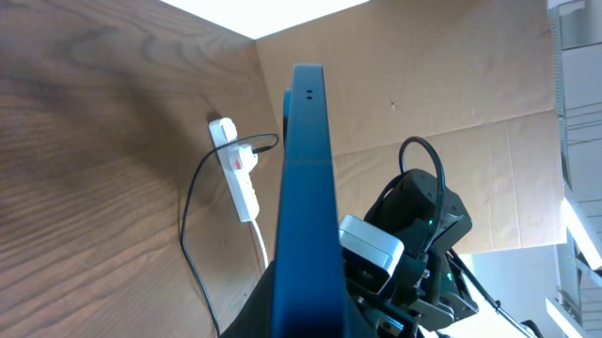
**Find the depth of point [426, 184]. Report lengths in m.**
Approximately 0.279 m.

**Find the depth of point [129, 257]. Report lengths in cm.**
It's roughly 33.7 cm from the lens.

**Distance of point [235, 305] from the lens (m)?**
It's about 0.528 m away.

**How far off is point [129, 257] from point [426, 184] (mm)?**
322 mm or so.

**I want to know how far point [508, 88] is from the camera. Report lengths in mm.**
The camera is 813 mm from point [508, 88].

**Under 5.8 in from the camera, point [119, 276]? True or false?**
false

